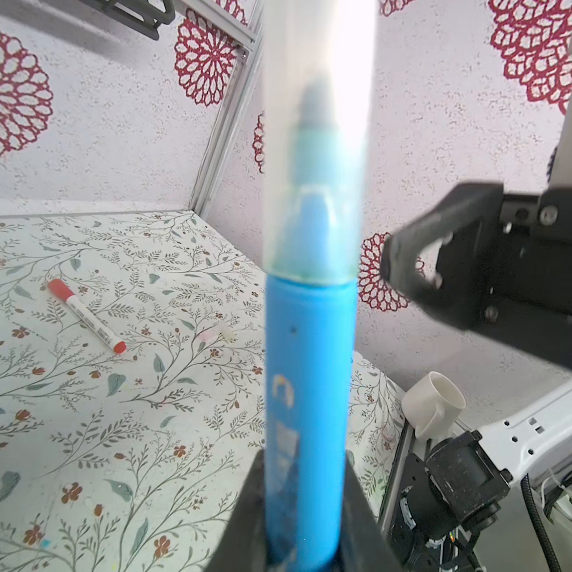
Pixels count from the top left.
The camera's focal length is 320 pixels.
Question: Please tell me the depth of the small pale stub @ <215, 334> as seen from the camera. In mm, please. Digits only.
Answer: 552

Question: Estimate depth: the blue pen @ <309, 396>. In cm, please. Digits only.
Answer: 5.4

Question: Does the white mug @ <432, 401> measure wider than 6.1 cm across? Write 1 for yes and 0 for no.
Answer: 1

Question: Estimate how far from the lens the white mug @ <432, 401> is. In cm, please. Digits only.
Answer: 57.7

